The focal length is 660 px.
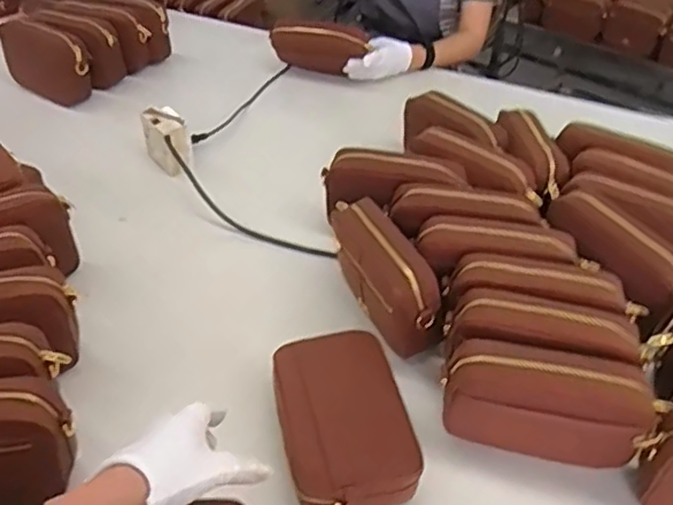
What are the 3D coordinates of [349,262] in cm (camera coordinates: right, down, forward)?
(1.6, 1.2, 80.2)

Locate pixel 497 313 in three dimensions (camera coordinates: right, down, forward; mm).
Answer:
(165, 63, 679)

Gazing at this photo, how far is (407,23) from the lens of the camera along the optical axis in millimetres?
1522

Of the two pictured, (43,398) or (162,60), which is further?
(162,60)

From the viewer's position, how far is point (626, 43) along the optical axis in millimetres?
1939

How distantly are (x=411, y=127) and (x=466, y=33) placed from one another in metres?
0.476

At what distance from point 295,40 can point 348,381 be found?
80.8 cm

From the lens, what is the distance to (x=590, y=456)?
25.87 inches

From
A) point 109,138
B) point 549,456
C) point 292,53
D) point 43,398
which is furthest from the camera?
point 292,53

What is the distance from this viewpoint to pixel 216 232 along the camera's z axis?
3.199 ft

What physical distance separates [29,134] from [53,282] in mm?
551

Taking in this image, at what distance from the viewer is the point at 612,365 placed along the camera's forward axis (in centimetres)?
63.3

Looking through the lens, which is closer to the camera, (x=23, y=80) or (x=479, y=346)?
(x=479, y=346)

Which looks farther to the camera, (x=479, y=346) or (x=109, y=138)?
(x=109, y=138)

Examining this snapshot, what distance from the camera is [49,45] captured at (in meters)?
1.196

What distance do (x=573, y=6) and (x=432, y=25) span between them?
0.722m

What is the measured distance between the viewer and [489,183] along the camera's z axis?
0.886 meters

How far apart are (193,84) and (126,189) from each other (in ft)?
1.115

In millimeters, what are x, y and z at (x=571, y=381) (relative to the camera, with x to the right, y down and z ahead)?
(220, 121, 619)

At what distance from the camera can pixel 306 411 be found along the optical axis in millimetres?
669

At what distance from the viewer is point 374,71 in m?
1.319

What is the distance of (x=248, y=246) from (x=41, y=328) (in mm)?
326

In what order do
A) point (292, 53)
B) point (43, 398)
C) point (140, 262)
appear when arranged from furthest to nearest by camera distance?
point (292, 53) → point (140, 262) → point (43, 398)
